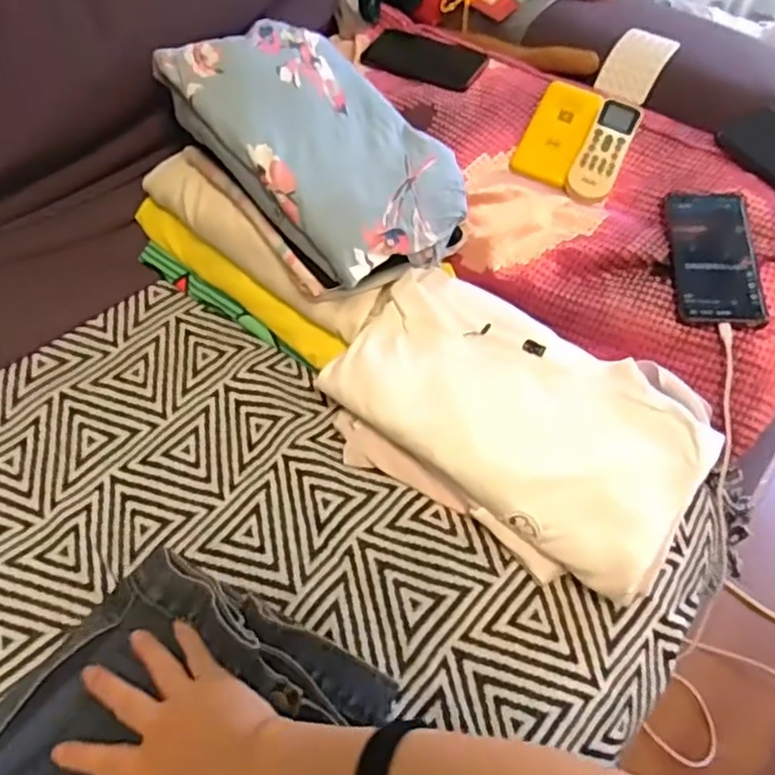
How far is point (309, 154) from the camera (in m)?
0.624
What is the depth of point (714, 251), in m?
0.660
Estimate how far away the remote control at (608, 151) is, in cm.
76.1
